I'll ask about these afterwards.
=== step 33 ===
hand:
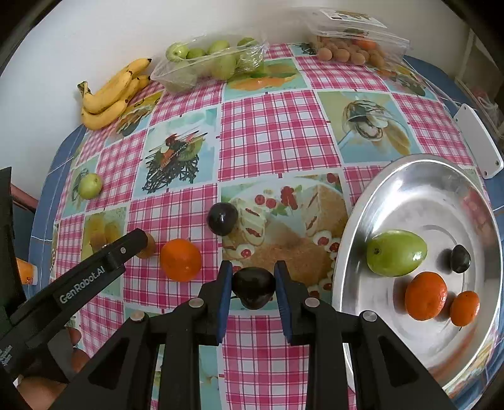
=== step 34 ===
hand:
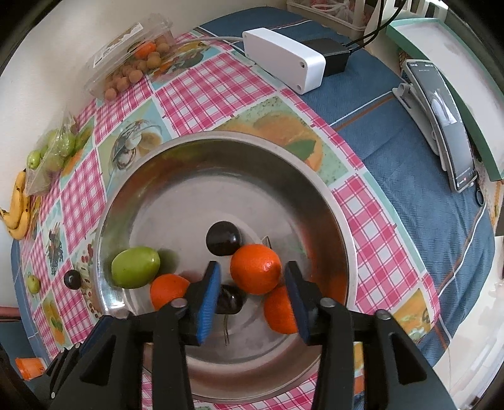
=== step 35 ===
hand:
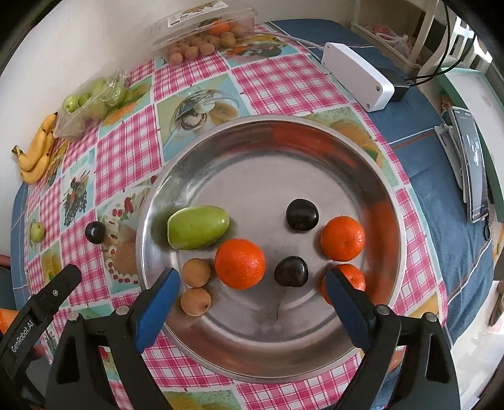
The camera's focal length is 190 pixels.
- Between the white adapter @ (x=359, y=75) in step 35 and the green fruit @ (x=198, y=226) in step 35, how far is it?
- approx. 253 millimeters
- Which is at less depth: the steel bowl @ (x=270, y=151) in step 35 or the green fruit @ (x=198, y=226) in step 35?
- the green fruit
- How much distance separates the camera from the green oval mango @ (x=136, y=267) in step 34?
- approx. 137 millimeters
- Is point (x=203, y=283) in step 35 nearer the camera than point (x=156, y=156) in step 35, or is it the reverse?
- point (x=203, y=283) in step 35
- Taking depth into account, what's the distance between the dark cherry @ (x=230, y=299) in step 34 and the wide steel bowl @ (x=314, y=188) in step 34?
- approx. 99 millimeters
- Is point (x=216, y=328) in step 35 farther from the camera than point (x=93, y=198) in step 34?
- no
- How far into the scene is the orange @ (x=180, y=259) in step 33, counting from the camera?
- approx. 141 millimeters
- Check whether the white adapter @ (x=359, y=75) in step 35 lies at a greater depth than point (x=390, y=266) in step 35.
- yes
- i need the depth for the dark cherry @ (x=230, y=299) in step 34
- approx. 132 millimeters
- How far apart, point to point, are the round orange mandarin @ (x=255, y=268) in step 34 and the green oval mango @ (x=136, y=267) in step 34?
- approx. 102 millimeters
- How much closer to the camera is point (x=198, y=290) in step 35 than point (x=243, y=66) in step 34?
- 44 millimeters
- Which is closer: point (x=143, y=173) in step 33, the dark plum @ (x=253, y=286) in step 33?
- the dark plum @ (x=253, y=286) in step 33
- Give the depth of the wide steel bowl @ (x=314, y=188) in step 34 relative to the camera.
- approx. 125 millimeters
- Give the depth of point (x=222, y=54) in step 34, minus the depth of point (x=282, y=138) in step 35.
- 35 millimeters
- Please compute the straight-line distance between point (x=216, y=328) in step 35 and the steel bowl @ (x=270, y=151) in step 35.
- approx. 175 millimeters
